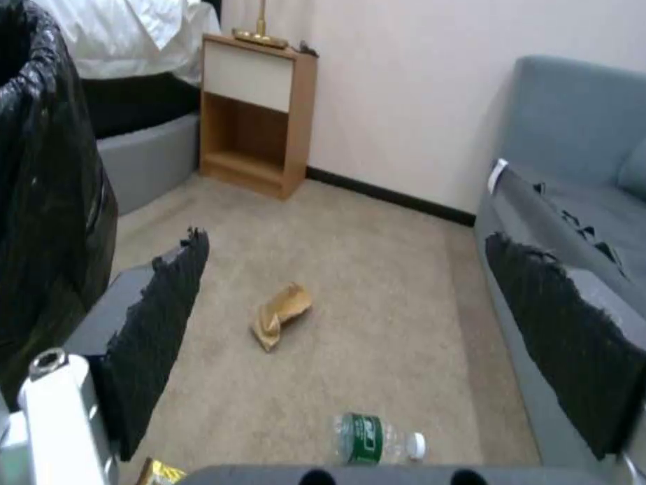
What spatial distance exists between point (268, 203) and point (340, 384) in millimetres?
790

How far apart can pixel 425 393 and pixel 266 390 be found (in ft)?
1.117

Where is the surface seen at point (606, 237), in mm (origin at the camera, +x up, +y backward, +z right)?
(7, -622, 521)

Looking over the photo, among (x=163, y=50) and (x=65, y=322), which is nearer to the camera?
(x=65, y=322)

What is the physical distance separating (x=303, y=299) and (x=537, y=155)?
1021 mm

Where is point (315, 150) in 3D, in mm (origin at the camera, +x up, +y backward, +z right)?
(336, -1671, -36)

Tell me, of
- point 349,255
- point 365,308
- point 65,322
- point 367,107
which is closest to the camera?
point 65,322

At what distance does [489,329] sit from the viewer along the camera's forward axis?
0.960 metres

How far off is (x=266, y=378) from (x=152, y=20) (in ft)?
2.939

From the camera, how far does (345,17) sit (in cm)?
149.6

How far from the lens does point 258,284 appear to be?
93.4 centimetres

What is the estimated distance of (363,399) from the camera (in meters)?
0.691

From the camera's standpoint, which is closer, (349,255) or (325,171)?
(349,255)

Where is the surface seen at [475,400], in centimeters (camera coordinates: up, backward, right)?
(-26.0, -74.1, 33.5)

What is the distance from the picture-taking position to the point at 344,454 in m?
0.563

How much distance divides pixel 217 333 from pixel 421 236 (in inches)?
35.65

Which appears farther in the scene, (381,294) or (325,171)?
(325,171)

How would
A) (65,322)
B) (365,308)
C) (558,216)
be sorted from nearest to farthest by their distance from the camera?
(65,322) → (558,216) → (365,308)

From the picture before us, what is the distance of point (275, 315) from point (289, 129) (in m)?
0.742

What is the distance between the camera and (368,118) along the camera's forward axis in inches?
61.96

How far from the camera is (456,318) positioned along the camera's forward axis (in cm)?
97.6

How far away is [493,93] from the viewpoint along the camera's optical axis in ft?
4.653

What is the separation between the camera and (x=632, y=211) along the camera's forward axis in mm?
852
